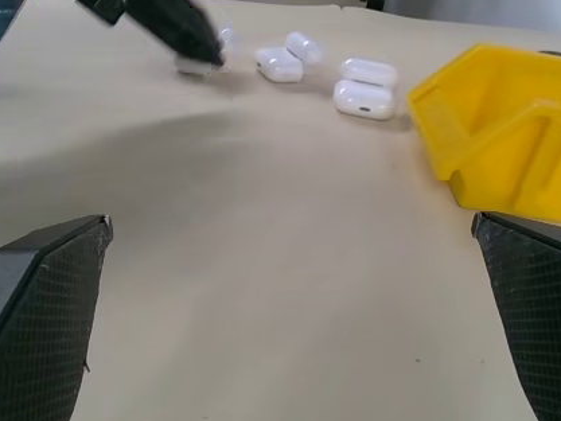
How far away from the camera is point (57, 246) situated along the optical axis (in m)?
0.079

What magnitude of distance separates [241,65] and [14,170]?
253 millimetres

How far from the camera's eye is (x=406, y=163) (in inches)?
14.98

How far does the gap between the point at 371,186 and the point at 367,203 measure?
2.3 centimetres

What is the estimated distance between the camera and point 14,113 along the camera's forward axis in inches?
13.87

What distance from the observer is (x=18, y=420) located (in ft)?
0.209

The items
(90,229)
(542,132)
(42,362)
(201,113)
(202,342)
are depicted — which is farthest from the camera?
(201,113)

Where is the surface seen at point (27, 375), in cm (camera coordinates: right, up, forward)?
(-3.2, -2.1, 6.6)

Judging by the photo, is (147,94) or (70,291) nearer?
(70,291)

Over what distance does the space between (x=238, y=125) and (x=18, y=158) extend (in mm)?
151

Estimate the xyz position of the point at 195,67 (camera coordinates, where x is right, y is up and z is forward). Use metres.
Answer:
(-0.070, 0.118, 0.435)

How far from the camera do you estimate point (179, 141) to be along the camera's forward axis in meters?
0.353

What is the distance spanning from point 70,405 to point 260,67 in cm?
42.4

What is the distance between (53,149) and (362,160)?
20.2cm

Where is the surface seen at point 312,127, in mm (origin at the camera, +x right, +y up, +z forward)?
(25, 64, 407)

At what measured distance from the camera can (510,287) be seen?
0.299 feet

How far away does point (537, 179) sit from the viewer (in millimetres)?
322

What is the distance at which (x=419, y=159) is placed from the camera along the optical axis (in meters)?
0.388

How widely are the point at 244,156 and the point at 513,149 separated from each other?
6.48 inches

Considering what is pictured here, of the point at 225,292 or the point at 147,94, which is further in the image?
the point at 147,94

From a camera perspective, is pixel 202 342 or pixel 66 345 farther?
pixel 202 342

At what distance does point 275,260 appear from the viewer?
0.865ft

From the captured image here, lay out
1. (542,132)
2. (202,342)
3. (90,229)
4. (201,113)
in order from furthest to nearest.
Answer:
(201,113) > (542,132) > (202,342) > (90,229)
